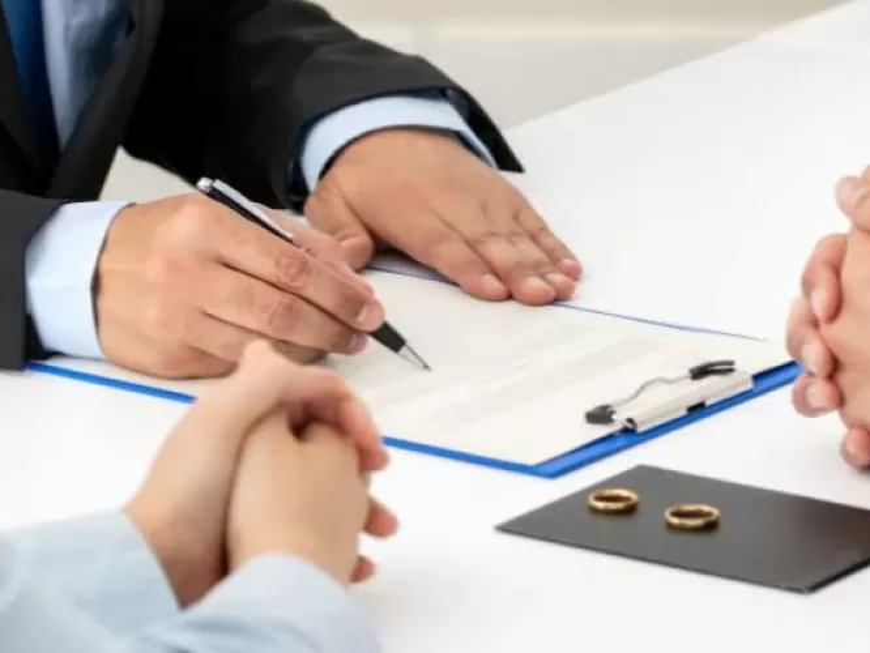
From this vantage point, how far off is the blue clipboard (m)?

about 1.27 metres

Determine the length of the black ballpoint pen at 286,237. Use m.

about 0.15 metres

